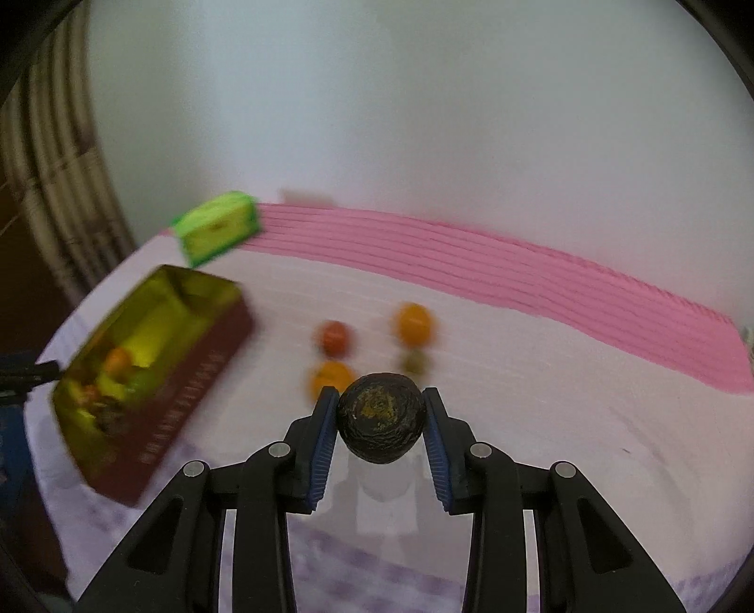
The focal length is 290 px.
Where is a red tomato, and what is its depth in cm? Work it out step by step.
Location: (334, 337)
Opposite edges: (315, 339), (353, 339)
Span in pixels = 353 - 315 = 38 px
True span ≈ 3.1 cm
Distance = focal length × true span / span in pixels = 290 × 3.1 / 38 = 23.7 cm
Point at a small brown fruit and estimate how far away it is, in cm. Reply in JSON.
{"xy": [416, 361], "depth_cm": 21.6}
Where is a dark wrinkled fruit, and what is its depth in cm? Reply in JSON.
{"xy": [380, 416], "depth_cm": 10.2}
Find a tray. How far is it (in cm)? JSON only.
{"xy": [188, 377], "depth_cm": 19.5}
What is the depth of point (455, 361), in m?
0.237
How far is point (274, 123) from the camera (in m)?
0.379
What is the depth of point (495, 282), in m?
0.308
